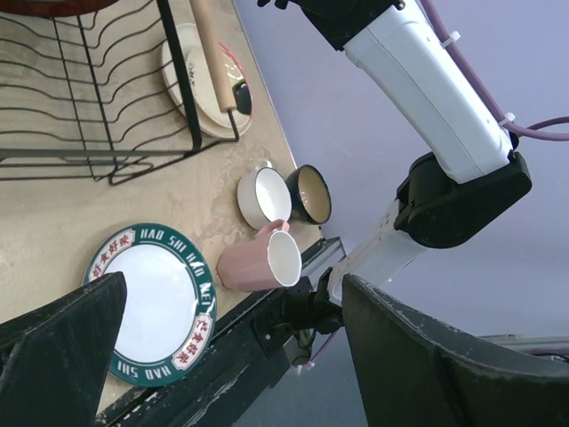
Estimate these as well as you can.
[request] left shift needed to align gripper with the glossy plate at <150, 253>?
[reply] Yes
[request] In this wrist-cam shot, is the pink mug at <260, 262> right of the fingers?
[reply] Yes
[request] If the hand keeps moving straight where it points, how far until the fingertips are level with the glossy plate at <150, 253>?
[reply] 0.220m in the pointing direction.
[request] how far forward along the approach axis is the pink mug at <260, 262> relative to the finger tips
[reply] 0.227m.
